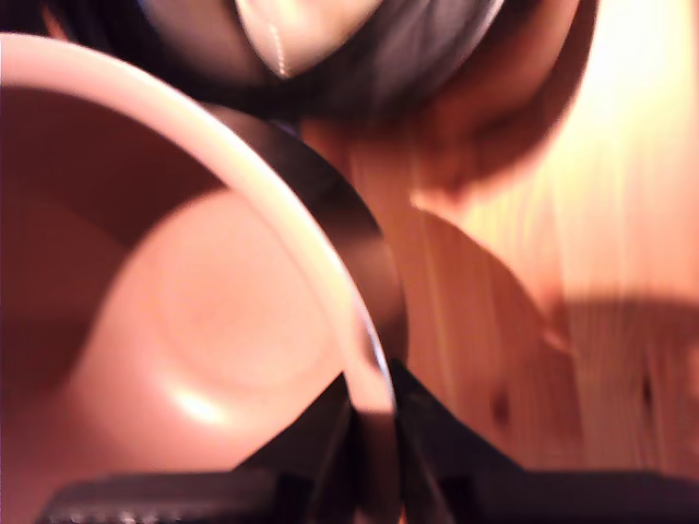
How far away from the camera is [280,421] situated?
0.173 metres

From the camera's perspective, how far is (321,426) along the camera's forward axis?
95mm

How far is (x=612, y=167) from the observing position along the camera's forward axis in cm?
30.1

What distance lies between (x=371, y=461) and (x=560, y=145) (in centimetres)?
26.8

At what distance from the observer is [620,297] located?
311mm

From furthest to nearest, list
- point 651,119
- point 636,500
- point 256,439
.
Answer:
point 651,119
point 256,439
point 636,500

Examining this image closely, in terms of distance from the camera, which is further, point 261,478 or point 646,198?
point 646,198

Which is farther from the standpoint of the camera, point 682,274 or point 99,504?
point 682,274

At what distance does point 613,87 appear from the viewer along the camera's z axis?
29.3 cm

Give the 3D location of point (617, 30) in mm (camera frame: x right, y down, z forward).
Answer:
(151, -132, 283)

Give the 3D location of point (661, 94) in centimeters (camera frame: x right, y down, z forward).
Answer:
(17.6, -9.5, 28.4)

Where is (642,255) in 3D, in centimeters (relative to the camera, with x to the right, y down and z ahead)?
(17.6, -0.3, 30.3)

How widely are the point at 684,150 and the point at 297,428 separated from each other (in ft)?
0.965

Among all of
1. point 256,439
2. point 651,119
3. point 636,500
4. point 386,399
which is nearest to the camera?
point 636,500

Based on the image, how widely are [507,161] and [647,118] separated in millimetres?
81

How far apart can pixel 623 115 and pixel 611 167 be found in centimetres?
3.1

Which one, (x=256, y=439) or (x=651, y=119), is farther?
(x=651, y=119)

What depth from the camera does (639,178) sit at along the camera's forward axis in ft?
0.975

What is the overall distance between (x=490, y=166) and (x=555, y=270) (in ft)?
0.264

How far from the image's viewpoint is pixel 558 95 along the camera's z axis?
305 mm

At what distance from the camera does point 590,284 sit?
0.318 metres

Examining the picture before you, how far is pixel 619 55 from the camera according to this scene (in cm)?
28.7

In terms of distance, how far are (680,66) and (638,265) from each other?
0.116 m
